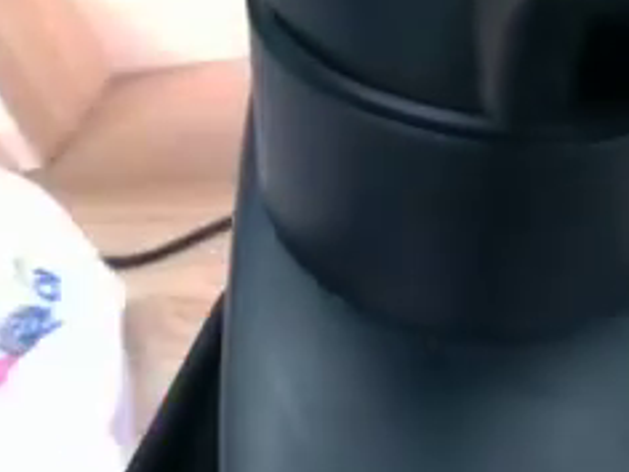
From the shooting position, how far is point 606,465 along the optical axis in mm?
63

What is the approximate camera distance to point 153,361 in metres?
0.378

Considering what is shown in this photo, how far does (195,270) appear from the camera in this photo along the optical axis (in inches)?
16.82

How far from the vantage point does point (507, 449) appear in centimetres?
6.4
